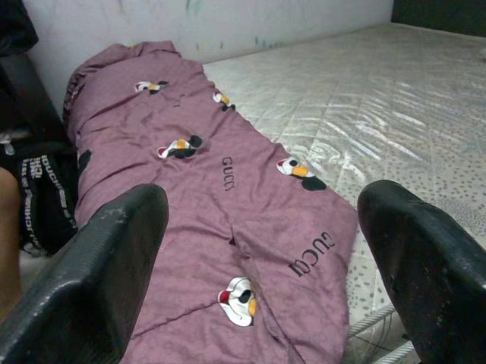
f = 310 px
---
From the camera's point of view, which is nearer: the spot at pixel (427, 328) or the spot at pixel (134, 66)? the spot at pixel (427, 328)
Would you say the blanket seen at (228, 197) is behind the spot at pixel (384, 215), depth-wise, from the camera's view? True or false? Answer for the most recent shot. true
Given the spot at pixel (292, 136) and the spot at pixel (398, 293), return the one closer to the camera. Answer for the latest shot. the spot at pixel (398, 293)
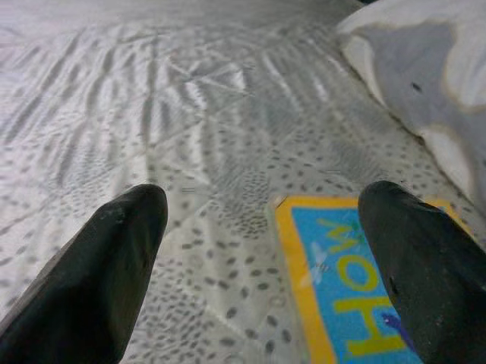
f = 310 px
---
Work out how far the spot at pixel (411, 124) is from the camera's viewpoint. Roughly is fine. 43 cm
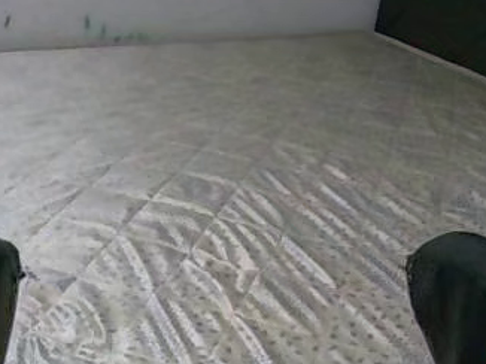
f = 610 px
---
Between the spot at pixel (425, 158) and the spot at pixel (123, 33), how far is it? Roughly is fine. 80 cm
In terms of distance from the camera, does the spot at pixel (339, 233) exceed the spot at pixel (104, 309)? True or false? true
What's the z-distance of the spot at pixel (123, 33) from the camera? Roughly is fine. 149 cm
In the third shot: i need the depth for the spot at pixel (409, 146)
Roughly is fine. 113 cm
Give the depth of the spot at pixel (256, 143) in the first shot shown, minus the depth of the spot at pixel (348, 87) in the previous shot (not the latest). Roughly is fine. 26 cm
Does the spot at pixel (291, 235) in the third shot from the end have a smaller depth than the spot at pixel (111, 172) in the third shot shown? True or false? true
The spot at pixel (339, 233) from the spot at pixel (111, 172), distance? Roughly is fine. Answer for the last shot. 35 cm
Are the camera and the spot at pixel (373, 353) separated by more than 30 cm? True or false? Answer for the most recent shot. true
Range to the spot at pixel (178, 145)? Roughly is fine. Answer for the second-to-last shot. 36 cm
